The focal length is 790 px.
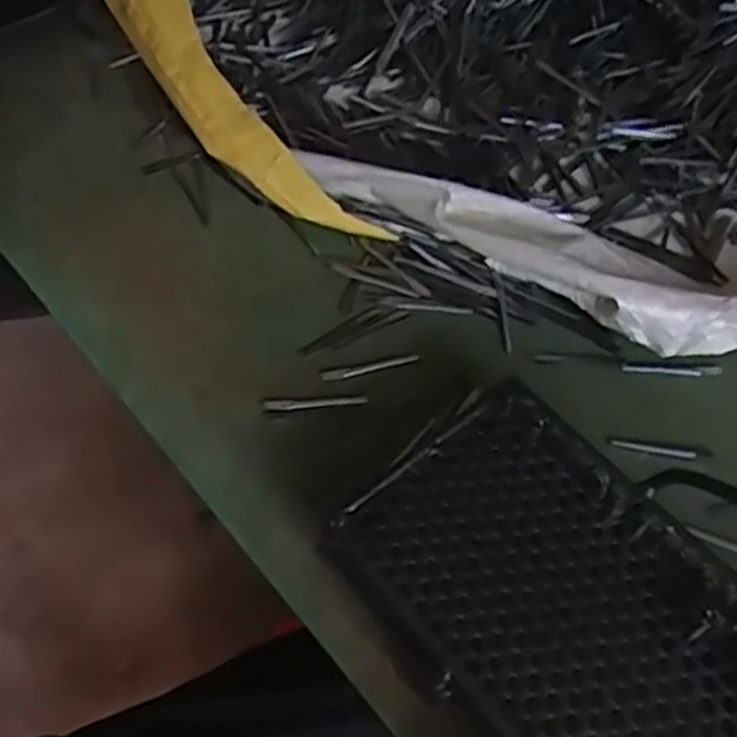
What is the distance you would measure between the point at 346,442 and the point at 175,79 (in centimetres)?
33.7

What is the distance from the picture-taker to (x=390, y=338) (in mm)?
554

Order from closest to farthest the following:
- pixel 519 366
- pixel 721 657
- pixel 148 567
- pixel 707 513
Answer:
pixel 721 657
pixel 707 513
pixel 519 366
pixel 148 567

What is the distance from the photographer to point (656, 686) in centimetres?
37.0

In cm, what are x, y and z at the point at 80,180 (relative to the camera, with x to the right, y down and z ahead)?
(-24.1, -15.8, 65.8)

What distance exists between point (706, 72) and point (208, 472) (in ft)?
1.689

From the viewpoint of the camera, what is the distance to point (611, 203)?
0.614 m

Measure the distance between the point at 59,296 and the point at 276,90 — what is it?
255 mm

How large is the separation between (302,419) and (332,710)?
0.609 feet

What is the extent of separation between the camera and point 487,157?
0.627m

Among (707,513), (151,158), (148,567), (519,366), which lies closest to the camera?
(707,513)

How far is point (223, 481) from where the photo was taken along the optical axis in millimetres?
504

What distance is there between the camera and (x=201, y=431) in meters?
0.513

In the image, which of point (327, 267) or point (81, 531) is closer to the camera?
point (327, 267)

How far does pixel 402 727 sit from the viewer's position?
0.416 m

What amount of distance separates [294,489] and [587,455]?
185 mm

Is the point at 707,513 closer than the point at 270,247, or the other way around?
the point at 707,513

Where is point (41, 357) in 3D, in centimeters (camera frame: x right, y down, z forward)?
(-54.7, -1.9, 131.4)

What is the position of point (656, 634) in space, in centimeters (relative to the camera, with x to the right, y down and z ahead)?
(14.1, 13.0, 38.4)

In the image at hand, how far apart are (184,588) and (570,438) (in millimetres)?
736

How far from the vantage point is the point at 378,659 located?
43.7 cm

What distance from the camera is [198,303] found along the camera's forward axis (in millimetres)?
574

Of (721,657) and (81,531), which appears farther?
(81,531)
